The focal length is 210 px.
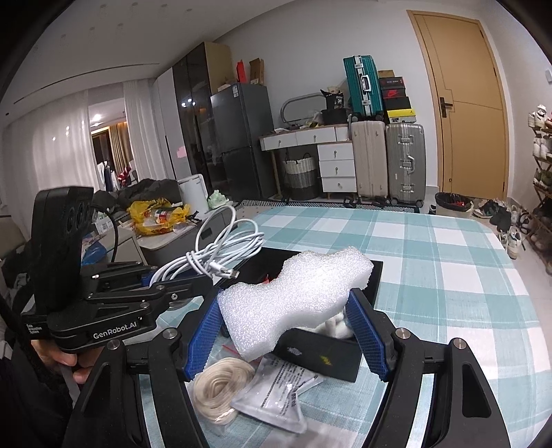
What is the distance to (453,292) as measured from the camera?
0.781 ft

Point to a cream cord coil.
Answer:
(220,386)

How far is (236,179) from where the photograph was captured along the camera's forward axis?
2484 mm

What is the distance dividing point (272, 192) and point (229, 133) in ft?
2.914

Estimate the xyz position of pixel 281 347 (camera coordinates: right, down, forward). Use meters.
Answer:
(-0.005, 0.109, 0.192)

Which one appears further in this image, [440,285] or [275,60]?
[275,60]

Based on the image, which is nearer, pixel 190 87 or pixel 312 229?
pixel 312 229

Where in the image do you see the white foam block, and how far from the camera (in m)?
(297, 302), 0.103 m

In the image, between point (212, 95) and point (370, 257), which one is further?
point (212, 95)

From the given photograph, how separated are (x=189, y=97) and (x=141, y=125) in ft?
3.427

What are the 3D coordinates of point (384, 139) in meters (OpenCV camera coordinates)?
(0.836, -0.847, 1.515)

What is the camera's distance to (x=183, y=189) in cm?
104.2

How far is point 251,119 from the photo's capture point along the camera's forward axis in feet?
6.805

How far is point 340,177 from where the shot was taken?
1.907 m

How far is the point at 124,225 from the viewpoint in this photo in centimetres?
101.2

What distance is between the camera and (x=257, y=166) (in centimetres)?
226.8

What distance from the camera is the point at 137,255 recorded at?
66.9cm

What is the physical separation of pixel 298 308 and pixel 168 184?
6.945 ft

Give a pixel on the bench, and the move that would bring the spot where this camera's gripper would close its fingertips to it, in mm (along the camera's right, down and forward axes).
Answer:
[448, 276], offset (267, 25, 141)

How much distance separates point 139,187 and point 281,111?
70.92 inches
